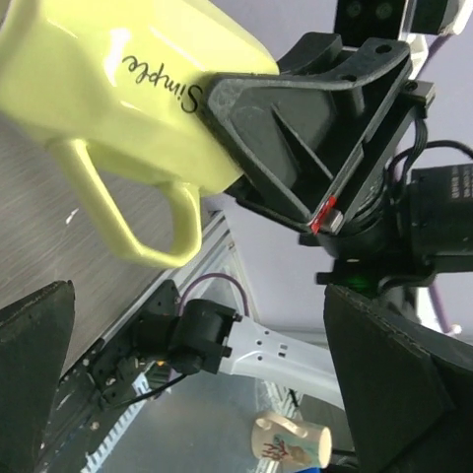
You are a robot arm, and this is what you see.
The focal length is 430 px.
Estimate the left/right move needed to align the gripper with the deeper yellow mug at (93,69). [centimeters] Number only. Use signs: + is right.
-3.1
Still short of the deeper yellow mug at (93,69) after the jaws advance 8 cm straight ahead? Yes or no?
no
